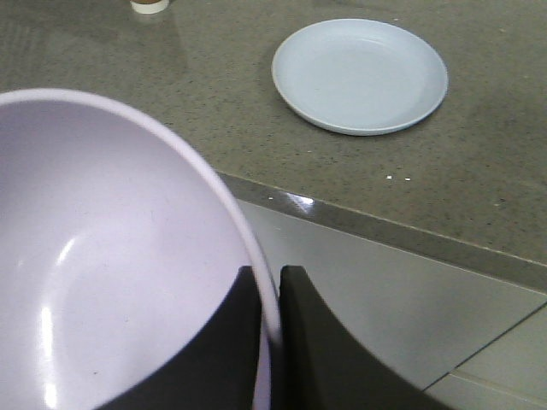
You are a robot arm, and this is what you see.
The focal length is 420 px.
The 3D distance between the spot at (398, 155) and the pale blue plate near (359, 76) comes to 13.5cm.
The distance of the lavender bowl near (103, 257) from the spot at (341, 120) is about 39.4cm.
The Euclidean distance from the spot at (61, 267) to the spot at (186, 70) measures 45.8cm.
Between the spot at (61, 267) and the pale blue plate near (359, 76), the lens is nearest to the spot at (61, 267).
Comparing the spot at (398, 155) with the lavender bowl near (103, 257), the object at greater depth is the spot at (398, 155).
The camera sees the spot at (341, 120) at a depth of 50.8cm.
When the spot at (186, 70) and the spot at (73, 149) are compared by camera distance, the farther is the spot at (186, 70).
